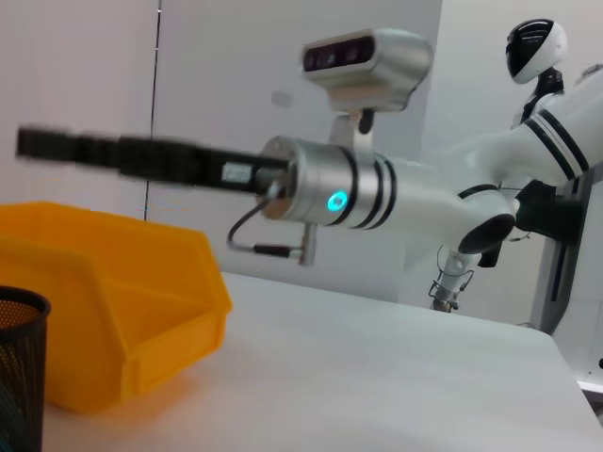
**Looking at this photo, what's the depth of the spot at x=270, y=289 in centimetres?**
roughly 79.1 cm

**Can you see whether the spot at x=577, y=50 or the spot at x=435, y=373 is farther from the camera?**
the spot at x=577, y=50

**Check which of the spot at x=519, y=45 and the spot at x=252, y=314 is farther from the camera.**
the spot at x=519, y=45

**Tell me the distance from the viewpoint to the spot at x=96, y=81. In centimetres, please.**
roughly 72.0 cm

**how far is the spot at x=252, y=314 from the spot at x=435, y=373 in real life
In centimetres, please.**
roughly 22.4 cm

**Where along the depth axis is the spot at x=279, y=73, counting from the camera in centimetres?**
roughly 81.5 cm

**Between the spot at x=577, y=50 and the spot at x=270, y=289, what's the distance in centimetres?**
roughly 184.8 cm

